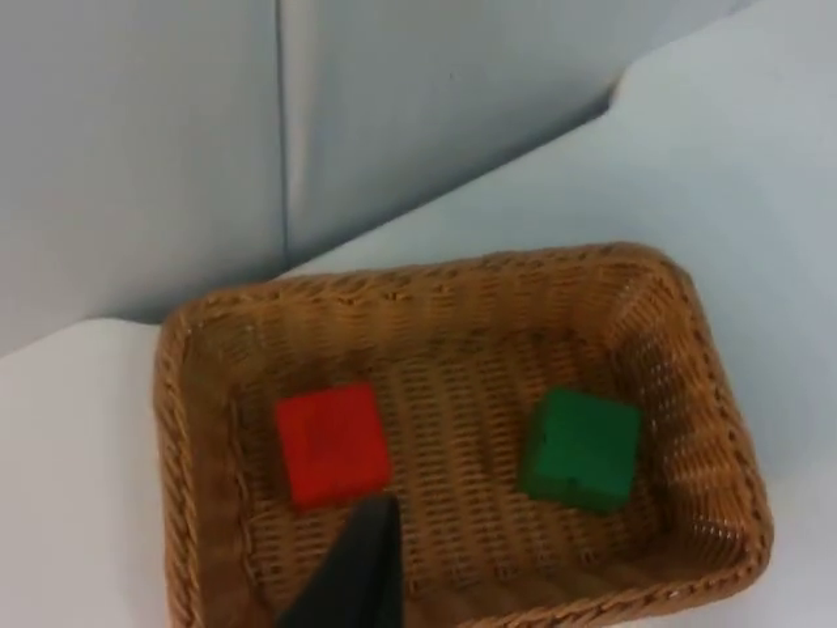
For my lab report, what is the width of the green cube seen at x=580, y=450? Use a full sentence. The width of the green cube seen at x=580, y=450 is 0.06 m.
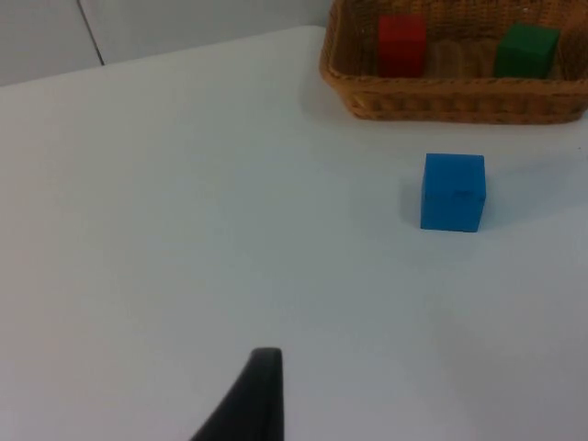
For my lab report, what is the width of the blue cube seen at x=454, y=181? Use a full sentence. The width of the blue cube seen at x=454, y=181 is 0.05 m.
